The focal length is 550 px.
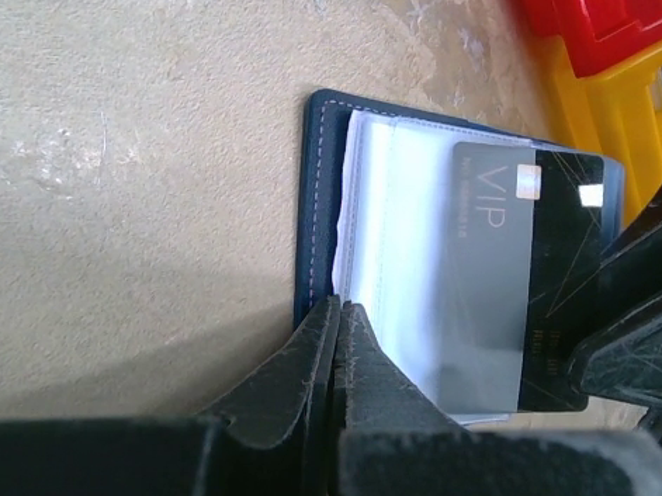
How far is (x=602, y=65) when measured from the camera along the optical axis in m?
0.22

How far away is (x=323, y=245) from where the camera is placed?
0.15 meters

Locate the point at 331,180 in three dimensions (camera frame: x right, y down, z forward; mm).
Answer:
(0, -18, 149)

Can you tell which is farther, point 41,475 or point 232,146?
point 232,146

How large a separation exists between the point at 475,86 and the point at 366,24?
6.7cm

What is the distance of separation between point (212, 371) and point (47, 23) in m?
0.08

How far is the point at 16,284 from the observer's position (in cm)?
10.0

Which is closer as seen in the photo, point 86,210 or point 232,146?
point 86,210

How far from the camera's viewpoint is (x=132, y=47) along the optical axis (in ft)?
0.37

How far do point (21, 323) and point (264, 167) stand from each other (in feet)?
0.21

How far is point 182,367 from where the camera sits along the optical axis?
12.4 centimetres

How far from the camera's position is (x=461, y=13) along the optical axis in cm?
20.4

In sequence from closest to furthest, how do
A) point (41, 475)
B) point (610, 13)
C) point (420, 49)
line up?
point (41, 475), point (420, 49), point (610, 13)

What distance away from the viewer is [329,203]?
0.15m

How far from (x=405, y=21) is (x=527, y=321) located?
10.5 cm

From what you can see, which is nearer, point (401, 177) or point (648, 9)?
point (401, 177)

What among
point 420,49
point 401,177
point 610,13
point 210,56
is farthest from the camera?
point 610,13

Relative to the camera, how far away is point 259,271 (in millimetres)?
139

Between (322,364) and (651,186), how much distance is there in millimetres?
237

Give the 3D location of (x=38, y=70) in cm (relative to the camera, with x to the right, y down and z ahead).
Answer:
(-5.3, -3.2, 10.1)

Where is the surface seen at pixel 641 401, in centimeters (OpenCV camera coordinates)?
(8.9, 4.4, 15.2)

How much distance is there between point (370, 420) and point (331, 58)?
11.1 cm

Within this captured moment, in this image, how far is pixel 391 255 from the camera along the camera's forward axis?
0.16m
